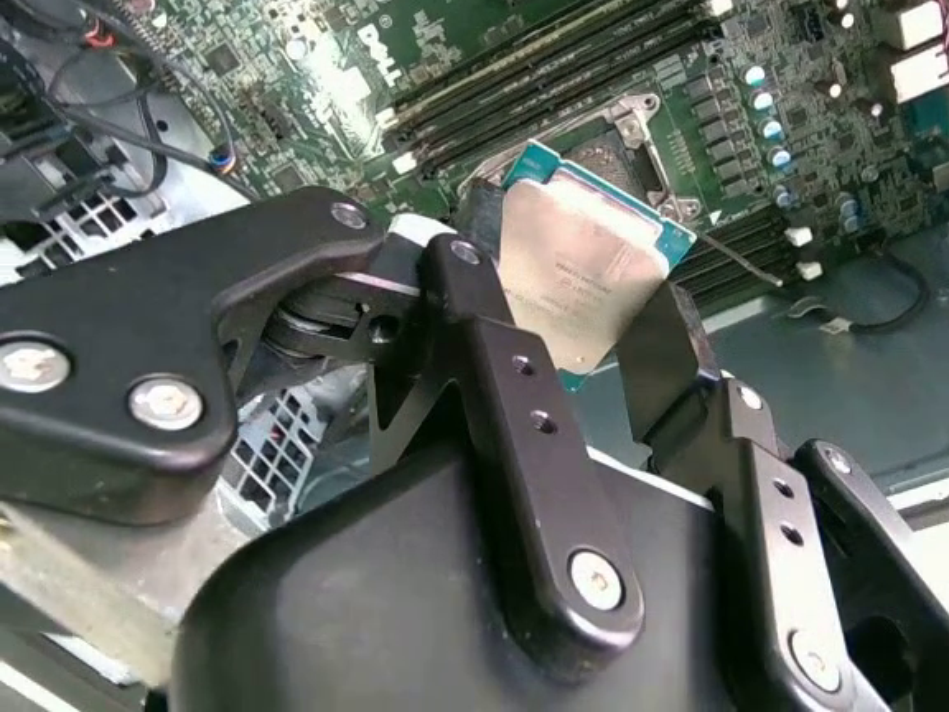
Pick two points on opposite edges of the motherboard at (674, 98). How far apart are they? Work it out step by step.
Real size ≈ 32.0 cm
Endpoints: (219, 98), (946, 98)
Apparent size = 946 - 219 = 727 px
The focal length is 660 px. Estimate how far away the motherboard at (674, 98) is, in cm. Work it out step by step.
Distance from the camera = focal length * real size / apparent size = 660 * 32.0 / 727 = 29.1 cm
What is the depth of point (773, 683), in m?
0.063
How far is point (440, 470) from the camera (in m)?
0.073
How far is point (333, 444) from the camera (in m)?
0.405
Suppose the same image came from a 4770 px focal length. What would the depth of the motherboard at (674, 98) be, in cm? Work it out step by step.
Distance from the camera = focal length * real size / apparent size = 4770 * 32.0 / 727 = 210.0 cm
